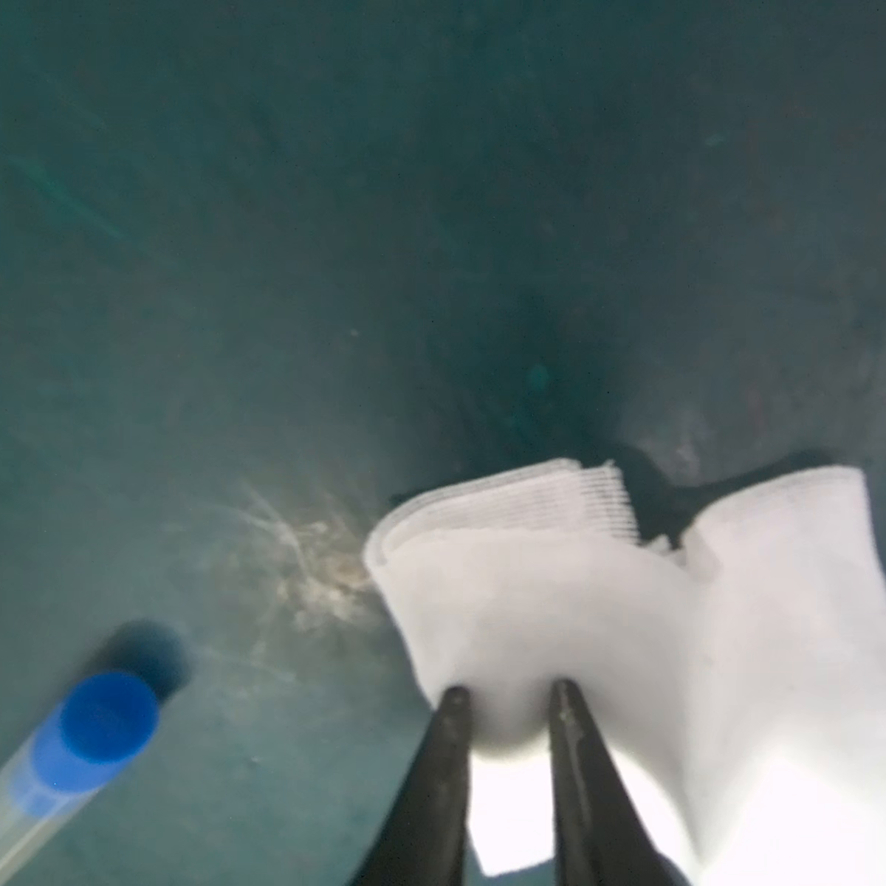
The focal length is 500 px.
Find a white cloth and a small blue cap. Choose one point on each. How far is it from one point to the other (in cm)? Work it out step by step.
White cloth: at (774, 721), depth ≈ 8.2 cm
Small blue cap: at (100, 727), depth ≈ 8.8 cm
Gap across the image ≈ 11.6 cm
Depth gap = 8.8 − 8.2 = 0.6 cm
Straight-line distance = √(gap across the image² + depth gap²) = √(11.6² + 0.6²) = 11.6 cm
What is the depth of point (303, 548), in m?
0.09
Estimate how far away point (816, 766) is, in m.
0.08
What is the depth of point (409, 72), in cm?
6.7
